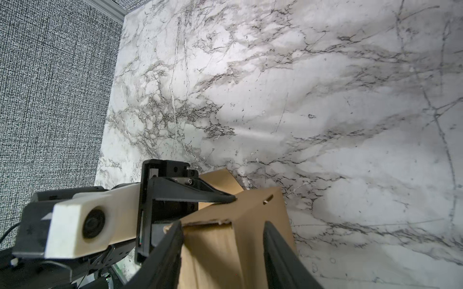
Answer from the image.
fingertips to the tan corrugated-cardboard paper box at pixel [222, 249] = 0.5 inches
